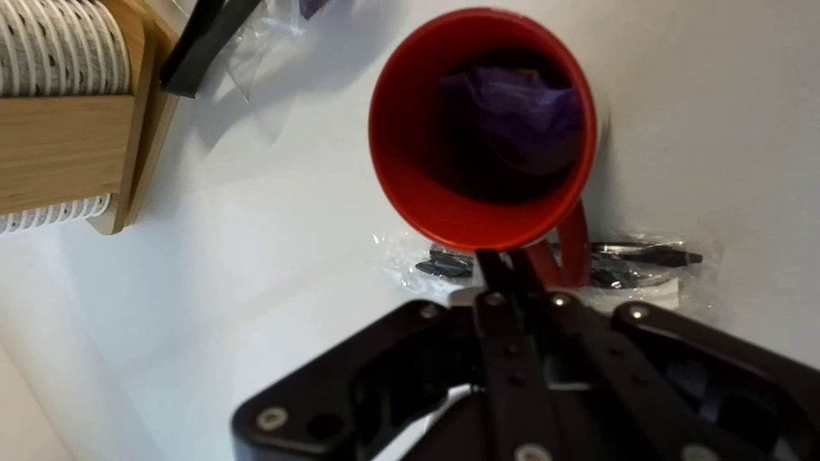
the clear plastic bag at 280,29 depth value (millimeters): 315
